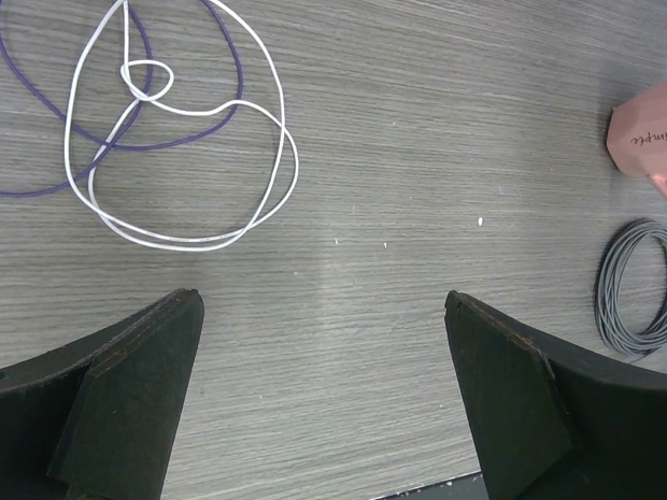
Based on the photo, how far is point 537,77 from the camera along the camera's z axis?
31.9 centimetres

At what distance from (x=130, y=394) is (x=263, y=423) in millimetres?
165

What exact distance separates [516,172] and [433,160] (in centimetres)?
7.7

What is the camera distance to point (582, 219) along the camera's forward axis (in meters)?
0.347

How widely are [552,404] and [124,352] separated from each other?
0.090 meters

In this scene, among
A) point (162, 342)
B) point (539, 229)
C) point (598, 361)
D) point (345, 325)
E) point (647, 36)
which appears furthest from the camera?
point (647, 36)

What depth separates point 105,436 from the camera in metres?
0.086

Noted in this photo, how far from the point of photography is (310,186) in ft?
0.824

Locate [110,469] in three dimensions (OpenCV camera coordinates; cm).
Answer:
(-4.7, 4.6, 8.8)

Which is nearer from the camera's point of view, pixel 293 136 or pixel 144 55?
pixel 144 55

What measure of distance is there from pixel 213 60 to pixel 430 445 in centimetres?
28.3

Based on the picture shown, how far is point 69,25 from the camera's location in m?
0.198

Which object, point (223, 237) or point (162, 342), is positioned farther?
point (223, 237)

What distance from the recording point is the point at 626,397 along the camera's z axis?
0.198 ft

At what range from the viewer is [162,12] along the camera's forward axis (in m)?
0.214

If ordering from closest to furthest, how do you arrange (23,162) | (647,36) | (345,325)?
1. (23,162)
2. (345,325)
3. (647,36)

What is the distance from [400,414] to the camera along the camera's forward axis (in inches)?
11.20

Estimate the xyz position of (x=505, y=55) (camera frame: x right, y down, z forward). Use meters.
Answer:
(0.125, -0.141, 0.305)

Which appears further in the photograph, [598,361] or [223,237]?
[223,237]

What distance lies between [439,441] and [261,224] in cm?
20.0

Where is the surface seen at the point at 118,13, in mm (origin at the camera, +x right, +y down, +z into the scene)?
(-106, -117, 207)

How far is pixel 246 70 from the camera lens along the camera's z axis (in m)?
0.232

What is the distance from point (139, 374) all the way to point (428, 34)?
27.1 cm
